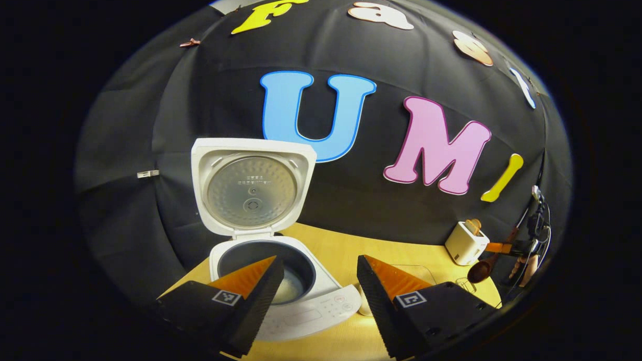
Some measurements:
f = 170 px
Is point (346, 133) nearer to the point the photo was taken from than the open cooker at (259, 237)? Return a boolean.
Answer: False
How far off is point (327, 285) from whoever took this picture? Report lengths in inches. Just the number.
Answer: 10.3
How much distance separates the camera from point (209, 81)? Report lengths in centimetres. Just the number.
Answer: 41.3
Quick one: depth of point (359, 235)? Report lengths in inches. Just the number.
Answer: 25.8
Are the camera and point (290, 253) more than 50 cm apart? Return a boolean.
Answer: False
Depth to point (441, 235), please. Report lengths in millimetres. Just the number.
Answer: 585
